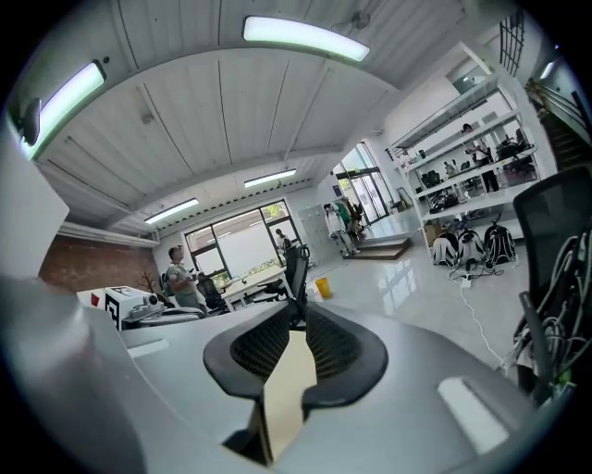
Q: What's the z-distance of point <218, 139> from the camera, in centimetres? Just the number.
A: 162
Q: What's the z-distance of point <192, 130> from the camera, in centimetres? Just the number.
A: 126
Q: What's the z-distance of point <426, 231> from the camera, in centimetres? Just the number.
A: 170
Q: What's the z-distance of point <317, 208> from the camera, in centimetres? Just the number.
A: 432
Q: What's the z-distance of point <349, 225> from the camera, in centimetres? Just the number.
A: 459
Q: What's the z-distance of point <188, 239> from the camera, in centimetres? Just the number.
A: 371
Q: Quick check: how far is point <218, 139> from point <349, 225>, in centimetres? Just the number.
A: 425
